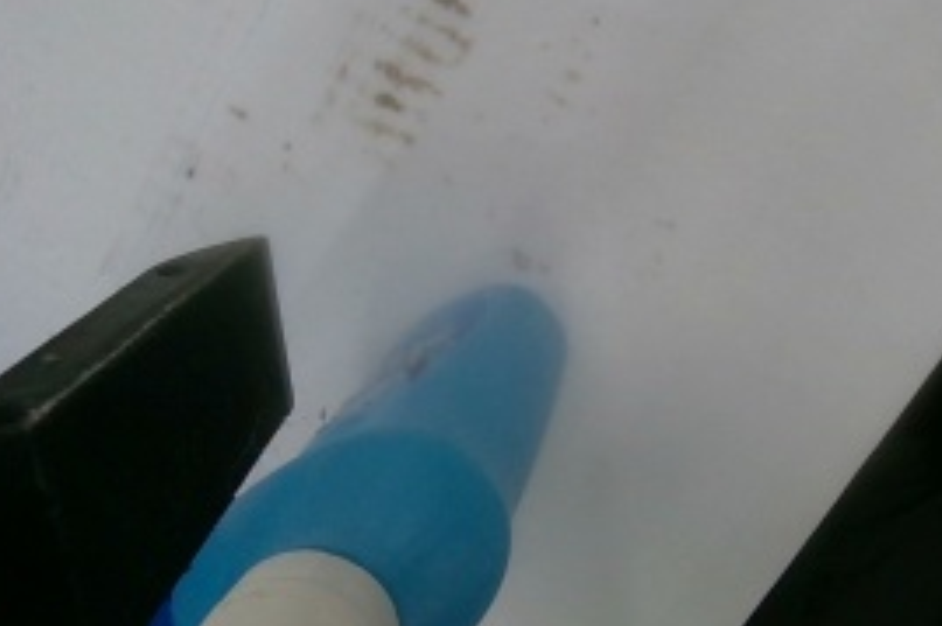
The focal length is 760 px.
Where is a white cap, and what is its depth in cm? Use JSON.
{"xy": [306, 610], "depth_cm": 11.9}
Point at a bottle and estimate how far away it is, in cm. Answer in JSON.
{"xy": [351, 561], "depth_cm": 13.1}
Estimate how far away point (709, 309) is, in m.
0.304
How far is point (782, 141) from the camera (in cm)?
29.5
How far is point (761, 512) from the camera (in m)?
0.315
